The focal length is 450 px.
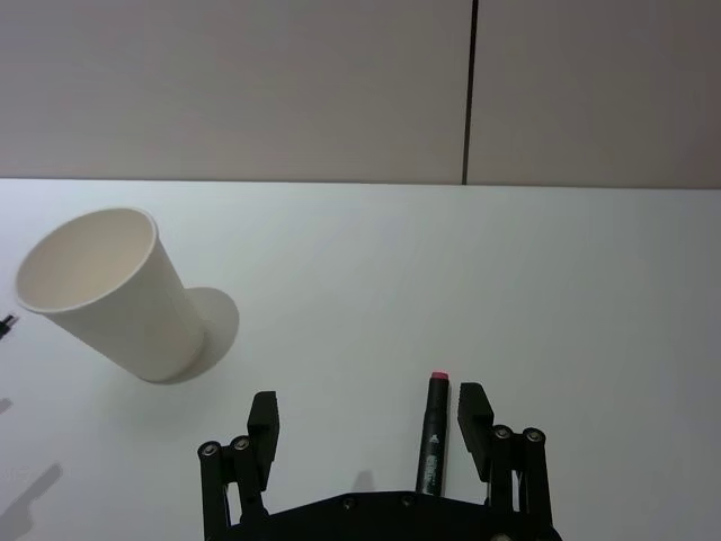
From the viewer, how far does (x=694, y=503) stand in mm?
255

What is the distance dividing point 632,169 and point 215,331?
1.274 feet

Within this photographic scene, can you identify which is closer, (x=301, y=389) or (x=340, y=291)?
(x=301, y=389)

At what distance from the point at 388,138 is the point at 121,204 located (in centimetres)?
30.4

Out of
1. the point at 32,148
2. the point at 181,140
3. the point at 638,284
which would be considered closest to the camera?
the point at 638,284

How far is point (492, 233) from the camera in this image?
0.397m

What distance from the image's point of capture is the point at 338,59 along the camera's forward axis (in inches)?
14.20

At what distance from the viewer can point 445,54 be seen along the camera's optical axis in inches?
13.51

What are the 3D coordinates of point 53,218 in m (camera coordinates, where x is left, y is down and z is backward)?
(0.336, -0.059, -0.486)

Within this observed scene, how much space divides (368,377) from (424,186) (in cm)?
21.0

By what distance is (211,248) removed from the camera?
42.9 centimetres

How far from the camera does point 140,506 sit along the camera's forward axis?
29.0 cm

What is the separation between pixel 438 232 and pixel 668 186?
212mm

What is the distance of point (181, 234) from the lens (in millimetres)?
446

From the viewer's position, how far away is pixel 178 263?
423mm

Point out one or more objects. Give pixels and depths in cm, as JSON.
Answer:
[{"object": "pen", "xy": [430, 444], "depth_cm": 27.2}]

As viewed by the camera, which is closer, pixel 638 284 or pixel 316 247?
pixel 638 284

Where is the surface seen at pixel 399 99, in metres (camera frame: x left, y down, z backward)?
(-0.036, -0.147, -0.380)
